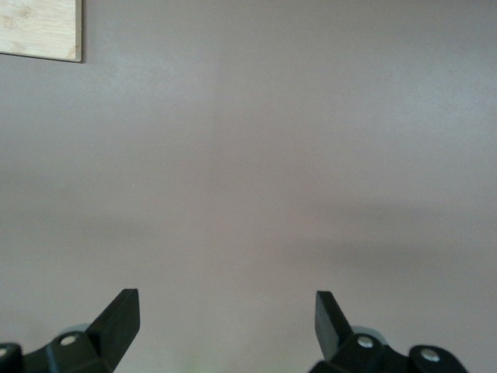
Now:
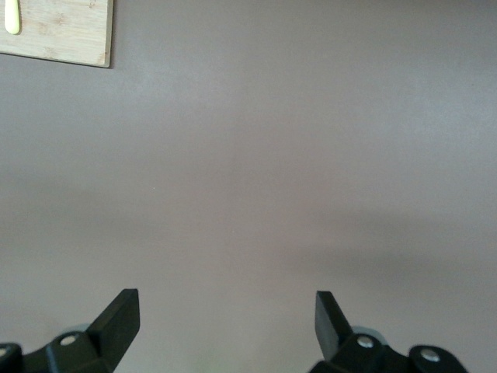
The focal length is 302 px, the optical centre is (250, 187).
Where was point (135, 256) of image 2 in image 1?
[117, 254]
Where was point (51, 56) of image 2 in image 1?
[19, 51]
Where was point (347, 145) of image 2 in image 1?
[327, 135]
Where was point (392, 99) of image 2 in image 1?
[371, 88]
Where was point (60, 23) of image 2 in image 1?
[26, 16]
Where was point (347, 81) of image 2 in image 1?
[325, 71]
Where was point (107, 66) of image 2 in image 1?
[79, 60]
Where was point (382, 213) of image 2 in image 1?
[364, 203]
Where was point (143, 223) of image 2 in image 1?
[123, 221]
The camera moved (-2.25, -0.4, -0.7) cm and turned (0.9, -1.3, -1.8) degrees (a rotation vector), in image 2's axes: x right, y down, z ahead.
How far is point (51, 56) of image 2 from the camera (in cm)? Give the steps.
Same point in image 1: (19, 51)
Lens distortion: small
Without the rotation = (19, 51) rotated by (-0.9, 1.3, 1.8) degrees = (35, 52)
Disparity in x = 35 − 51 = -16 px
Pixels from centre = 35 − 250 = -215 px
Depth = (focal length × move right − pixels from centre × move ahead) / disparity = (302 × (-2.25) − (-215) × (-0.7)) / (-16) = (-679.5 − 150.5) / (-16) = -830 / (-16) = 51.9 cm
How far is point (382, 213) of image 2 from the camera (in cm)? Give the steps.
Same point in image 1: (364, 203)
Lens distortion: small
Without the rotation = (364, 203) rotated by (-0.9, 1.3, 1.8) degrees = (371, 212)
Disparity in x = 371 − 382 = -11 px
Pixels from centre = 371 − 250 = 121 px
Depth = (focal length × move right − pixels from centre × move ahead) / disparity = (302 × (-2.25) − 121 × (-0.7)) / (-11) = (-679.5 − (-84.7)) / (-11) = -594.8 / (-11) = 54.1 cm
